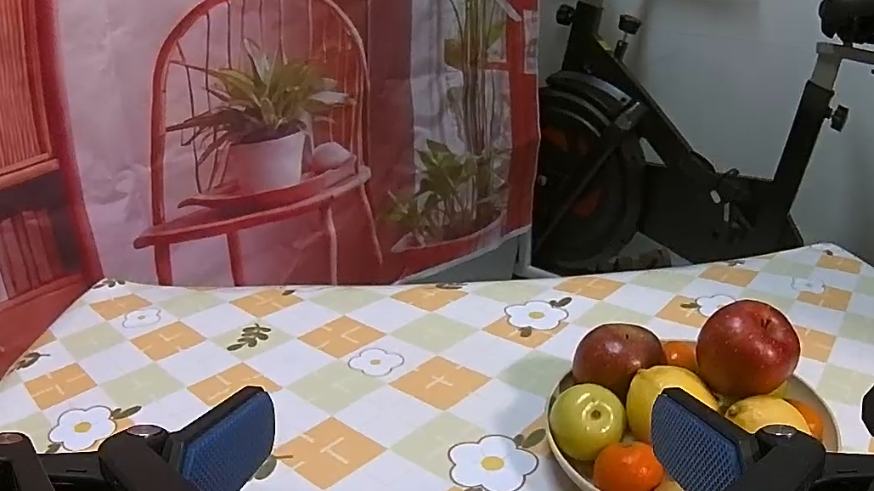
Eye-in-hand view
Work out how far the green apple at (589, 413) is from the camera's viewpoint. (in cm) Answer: 36.0 cm
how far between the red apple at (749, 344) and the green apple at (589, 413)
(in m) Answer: 0.102 m
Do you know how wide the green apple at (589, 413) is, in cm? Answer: 4.5 cm
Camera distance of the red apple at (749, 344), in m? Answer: 0.335 m
